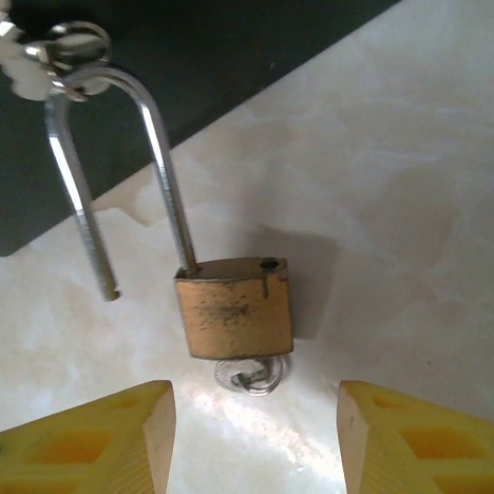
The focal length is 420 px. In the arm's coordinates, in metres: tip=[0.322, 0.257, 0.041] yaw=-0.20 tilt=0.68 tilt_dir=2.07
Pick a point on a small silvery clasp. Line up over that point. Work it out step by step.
Small silvery clasp: pixel (22, 56)
Where the gripper would land: (303, 371)
Gap right in the image ≈ -0.028 m
Gap up in the image ≈ 0.069 m
Image right, in the arm's axes = (cos(yaw), sin(yaw)) = (cos(-0.20), sin(-0.20)) = (0.980, -0.199)
Image up, in the arm's axes = (-sin(yaw), cos(yaw)) = (0.199, 0.980)
Move = gap right · image right + gap up · image up = -0.028 · (0.980, -0.199) + 0.069 · (0.199, 0.980) = (-0.014, 0.073) m
New position = tip + move = (0.322, 0.257) + (-0.014, 0.073) = (0.308, 0.330) m
Distance to move = √((-0.014)² + 0.073²) = 0.074 m
Already lined up (within 0.02 m)? 0.074 ≥ 0.02, so no
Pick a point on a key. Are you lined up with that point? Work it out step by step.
Key: pixel (251, 377)
Where the gripper would land: (303, 371)
Gap right in the image ≈ -0.017 m
Gap up in the image ≈ -0.003 m
Image right, in the arm's axes = (cos(yaw), sin(yaw)) = (cos(-0.20), sin(-0.20)) = (0.980, -0.199)
Image up, in the arm's axes = (-sin(yaw), cos(yaw)) = (0.199, 0.980)
Move = gap right · image right + gap up · image up = -0.017 · (0.980, -0.199) + (-0.003) · (0.199, 0.980) = (-0.017, 0.000) m
New position = tip + move = (0.322, 0.257) + (-0.017, 0.000) = (0.305, 0.257) m
Distance to move = √((-0.017)² + 0.000²) = 0.017 m
Lined up (within 0.02 m)? 0.017 < 0.02, so yes
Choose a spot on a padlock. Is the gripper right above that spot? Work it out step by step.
Padlock: pixel (233, 318)
Where the gripper would land: (303, 371)
Gap right in the image ≈ -0.012 m
Gap up in the image ≈ 0.017 m
Image right, in the arm's axes = (cos(yaw), sin(yaw)) = (cos(-0.20), sin(-0.20)) = (0.980, -0.199)
Image up, in the arm's axes = (-sin(yaw), cos(yaw)) = (0.199, 0.980)
Move = gap right · image right + gap up · image up = -0.012 · (0.980, -0.199) + 0.017 · (0.199, 0.980) = (-0.008, 0.019) m
New position = tip + move = (0.322, 0.257) + (-0.008, 0.019) = (0.314, 0.276) m
Distance to move = √((-0.008)² + 0.019²) = 0.021 m
Lined up (within 0.02 m)? 0.021 ≥ 0.02, so no
